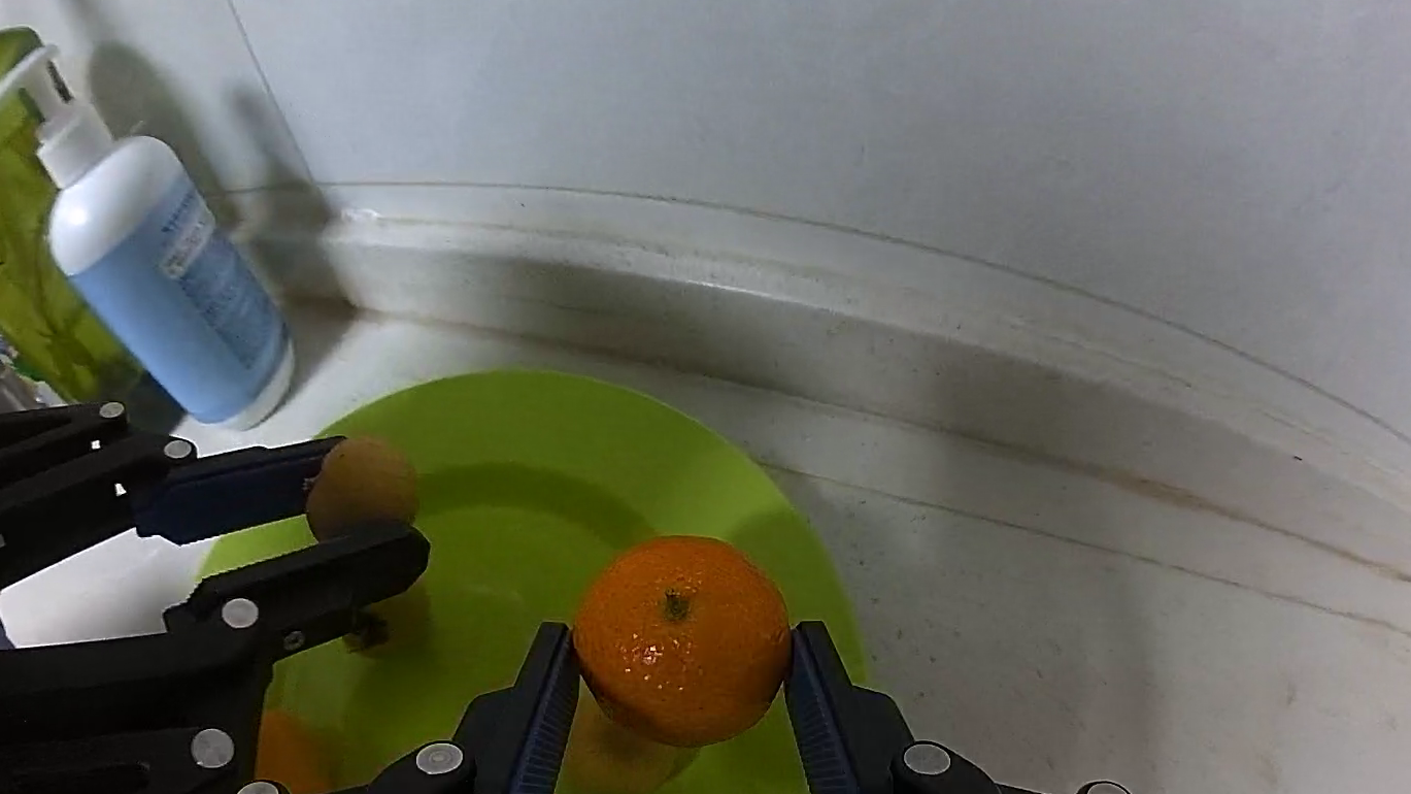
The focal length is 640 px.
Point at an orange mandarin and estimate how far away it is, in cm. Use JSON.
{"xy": [683, 635], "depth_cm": 10.4}
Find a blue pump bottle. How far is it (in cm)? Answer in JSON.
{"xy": [168, 274], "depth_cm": 16.0}
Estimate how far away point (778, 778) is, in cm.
14.2
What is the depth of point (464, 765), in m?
0.075
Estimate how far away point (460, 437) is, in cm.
19.9
